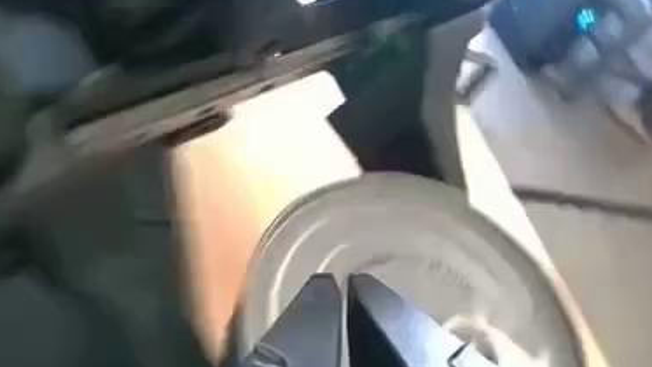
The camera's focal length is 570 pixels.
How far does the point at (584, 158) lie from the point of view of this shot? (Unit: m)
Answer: 2.95
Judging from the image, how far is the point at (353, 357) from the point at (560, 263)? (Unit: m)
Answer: 2.35
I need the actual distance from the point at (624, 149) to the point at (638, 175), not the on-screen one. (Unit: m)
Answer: 0.20
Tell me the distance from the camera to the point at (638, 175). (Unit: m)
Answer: 3.11
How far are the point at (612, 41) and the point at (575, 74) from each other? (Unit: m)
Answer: 0.25
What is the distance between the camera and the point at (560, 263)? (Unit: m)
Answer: 2.24
